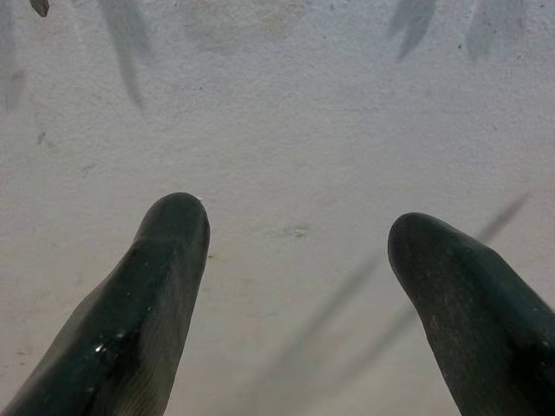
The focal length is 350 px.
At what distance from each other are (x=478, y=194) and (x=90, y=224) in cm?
29.6

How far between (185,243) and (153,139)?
0.162m

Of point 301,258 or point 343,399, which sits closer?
point 301,258

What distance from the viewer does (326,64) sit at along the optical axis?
20.6cm

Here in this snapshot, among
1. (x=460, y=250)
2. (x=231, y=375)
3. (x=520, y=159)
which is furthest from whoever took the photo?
(x=231, y=375)

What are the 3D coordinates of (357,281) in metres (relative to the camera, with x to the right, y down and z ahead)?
(0.071, 0.067, 0.327)

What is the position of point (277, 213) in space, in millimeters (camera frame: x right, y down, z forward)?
(-3, 3, 269)

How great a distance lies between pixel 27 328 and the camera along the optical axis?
1.036 feet

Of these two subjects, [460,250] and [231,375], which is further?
[231,375]

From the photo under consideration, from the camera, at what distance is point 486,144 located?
25.1 cm

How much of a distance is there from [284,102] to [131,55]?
3.51 inches

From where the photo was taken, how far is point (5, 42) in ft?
0.586

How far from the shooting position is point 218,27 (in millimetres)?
187

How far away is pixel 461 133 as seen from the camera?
24.4cm

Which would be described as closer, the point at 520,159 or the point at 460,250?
the point at 460,250

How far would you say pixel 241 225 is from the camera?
272 millimetres

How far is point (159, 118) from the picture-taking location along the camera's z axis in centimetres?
21.3

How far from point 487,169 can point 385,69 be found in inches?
4.71

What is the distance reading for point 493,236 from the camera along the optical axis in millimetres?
309

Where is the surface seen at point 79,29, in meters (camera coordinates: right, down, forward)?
(-0.104, -0.092, 0.179)

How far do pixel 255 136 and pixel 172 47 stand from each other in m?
0.071

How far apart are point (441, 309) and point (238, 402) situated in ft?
1.445

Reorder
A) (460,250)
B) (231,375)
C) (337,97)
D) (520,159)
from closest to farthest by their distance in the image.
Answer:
(460,250), (337,97), (520,159), (231,375)
